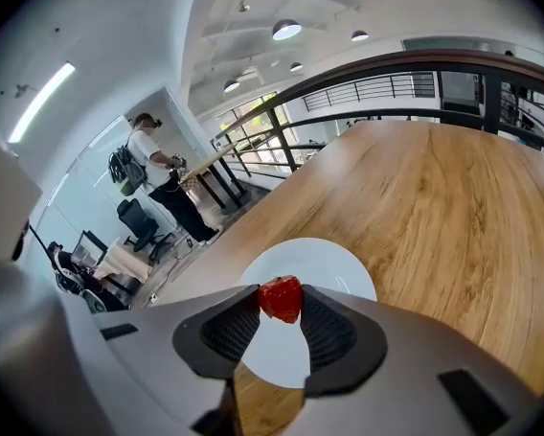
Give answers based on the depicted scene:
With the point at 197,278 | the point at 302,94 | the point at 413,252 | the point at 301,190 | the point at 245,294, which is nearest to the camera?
the point at 245,294

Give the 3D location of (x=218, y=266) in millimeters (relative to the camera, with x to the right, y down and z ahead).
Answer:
(-87, 79, 224)

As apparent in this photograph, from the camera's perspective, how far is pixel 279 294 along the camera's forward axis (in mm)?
90

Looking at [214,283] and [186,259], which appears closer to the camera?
[214,283]

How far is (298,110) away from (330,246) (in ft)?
24.337

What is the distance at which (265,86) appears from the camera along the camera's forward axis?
4.291 meters

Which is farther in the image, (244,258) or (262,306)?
(244,258)

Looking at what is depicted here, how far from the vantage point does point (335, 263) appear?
13.9 centimetres

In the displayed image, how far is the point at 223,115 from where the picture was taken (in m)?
4.631

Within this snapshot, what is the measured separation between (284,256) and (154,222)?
8.879 ft

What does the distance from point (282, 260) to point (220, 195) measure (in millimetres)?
2699

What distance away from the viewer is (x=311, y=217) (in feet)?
0.684

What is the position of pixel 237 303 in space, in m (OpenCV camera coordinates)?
(-0.020, 0.048, 0.075)

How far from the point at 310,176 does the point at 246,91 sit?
589.9 centimetres

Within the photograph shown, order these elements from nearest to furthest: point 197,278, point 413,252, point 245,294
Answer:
point 245,294
point 413,252
point 197,278

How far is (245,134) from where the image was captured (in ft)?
17.769

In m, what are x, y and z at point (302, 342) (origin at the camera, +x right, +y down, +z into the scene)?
(0.025, 0.112, 0.105)

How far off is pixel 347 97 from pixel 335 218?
6.497 m

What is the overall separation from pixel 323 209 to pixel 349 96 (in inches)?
254.30

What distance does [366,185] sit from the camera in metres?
0.200

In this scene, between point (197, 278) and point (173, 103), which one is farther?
point (173, 103)

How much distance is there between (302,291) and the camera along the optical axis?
0.090 m

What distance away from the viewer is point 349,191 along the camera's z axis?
0.210 m
